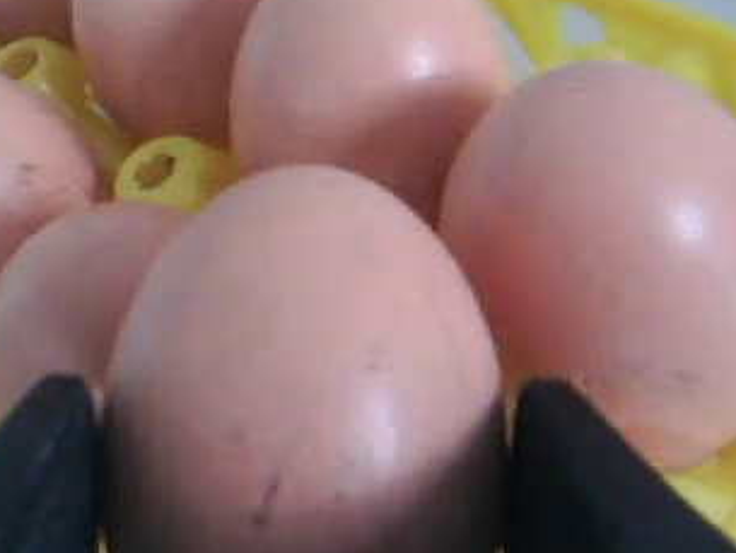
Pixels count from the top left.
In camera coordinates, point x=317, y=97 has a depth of 15.7 cm.
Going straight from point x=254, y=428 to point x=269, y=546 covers 1.1 cm.
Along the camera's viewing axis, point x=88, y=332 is 14.4 cm out.
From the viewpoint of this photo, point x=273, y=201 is 11.0 cm away.
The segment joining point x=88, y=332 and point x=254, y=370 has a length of 5.3 cm.
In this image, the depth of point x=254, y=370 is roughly 9.8 cm.
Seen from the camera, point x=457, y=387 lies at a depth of 10.3 cm.
